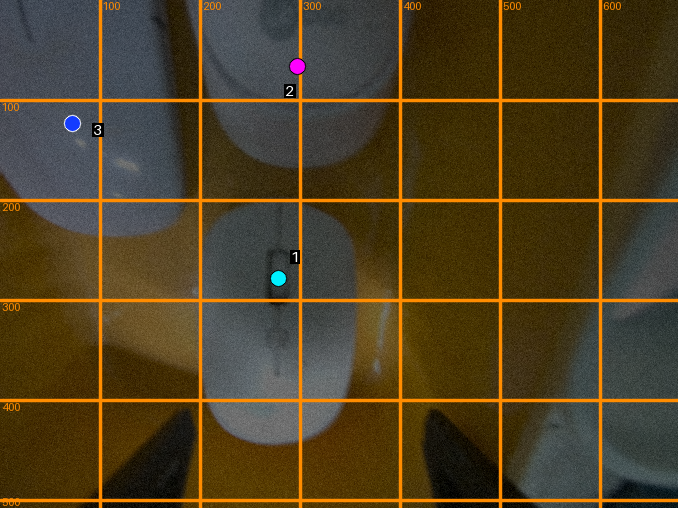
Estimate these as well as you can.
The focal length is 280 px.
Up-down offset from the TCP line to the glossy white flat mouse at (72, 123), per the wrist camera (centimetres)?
8.4 centimetres up
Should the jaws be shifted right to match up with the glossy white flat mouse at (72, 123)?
No
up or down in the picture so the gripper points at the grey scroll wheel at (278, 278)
Up
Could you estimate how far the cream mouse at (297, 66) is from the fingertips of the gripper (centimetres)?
9.9 centimetres
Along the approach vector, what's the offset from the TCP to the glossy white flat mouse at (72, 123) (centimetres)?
3.2 centimetres
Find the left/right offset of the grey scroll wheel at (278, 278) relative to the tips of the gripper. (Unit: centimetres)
1.0 centimetres to the left
